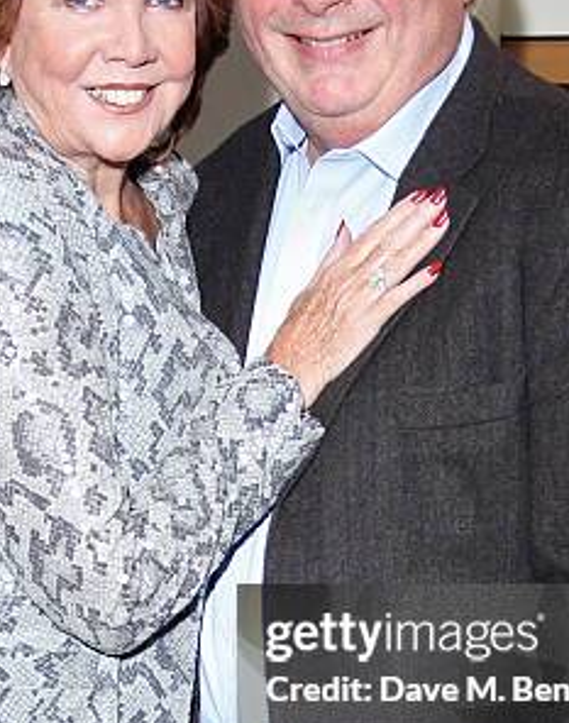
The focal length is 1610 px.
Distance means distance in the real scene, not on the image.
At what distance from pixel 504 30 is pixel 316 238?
5.49 feet

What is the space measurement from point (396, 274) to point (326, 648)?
0.30 meters

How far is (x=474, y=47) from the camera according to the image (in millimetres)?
1343

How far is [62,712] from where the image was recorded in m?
1.20

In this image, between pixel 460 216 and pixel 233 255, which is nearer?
pixel 460 216

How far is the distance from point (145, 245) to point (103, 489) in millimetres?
271

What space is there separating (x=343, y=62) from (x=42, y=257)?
335 mm

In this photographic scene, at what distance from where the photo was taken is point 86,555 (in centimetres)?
110

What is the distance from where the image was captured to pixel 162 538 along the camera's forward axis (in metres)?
1.12

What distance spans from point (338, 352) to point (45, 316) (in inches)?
9.2

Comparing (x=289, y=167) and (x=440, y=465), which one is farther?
(x=289, y=167)

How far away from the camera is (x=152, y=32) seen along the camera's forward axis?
1.27 m

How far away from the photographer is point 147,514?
1125mm

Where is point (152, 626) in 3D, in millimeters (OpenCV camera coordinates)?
(-94, 189, 1147)

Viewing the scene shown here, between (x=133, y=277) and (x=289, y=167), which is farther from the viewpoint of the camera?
(x=289, y=167)

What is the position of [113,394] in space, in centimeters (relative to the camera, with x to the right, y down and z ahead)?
(-13, 2, 119)

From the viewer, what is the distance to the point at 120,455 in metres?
1.18

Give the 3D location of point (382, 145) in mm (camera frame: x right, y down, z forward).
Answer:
(80, -178, 1336)

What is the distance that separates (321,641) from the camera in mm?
1255

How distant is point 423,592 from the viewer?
1228 mm

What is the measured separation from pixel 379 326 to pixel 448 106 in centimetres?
20
